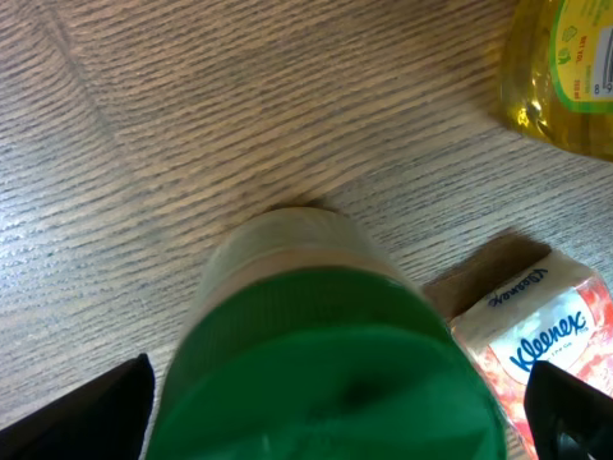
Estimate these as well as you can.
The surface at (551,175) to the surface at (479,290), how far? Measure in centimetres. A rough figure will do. Close to 5 centimetres.
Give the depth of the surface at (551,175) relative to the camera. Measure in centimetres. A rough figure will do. Depth: 15 centimetres.
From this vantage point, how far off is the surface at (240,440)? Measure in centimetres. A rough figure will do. 6 centimetres or so.
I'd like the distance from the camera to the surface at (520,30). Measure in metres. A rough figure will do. Around 0.13 metres.
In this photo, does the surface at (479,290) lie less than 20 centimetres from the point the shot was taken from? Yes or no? Yes
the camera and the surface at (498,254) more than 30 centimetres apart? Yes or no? No
